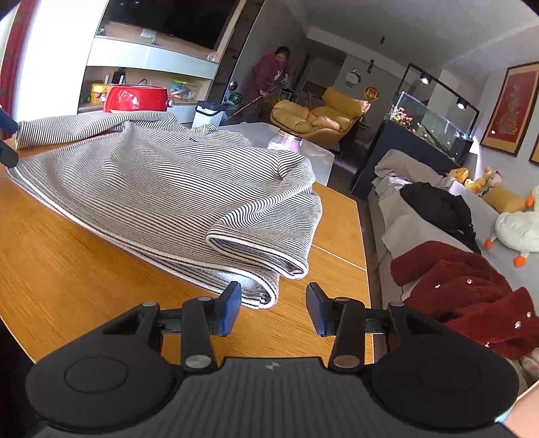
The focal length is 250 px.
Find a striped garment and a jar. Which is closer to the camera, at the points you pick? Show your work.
Striped garment: at (204, 206), depth: about 25.9 cm
Jar: at (285, 140), depth: about 83.2 cm
Depths: 25.9 < 83.2
Closer: striped garment
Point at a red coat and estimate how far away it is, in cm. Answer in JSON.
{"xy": [461, 291], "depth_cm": 48.4}
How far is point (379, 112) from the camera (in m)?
5.147
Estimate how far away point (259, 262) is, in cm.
18.2
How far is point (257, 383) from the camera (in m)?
0.050
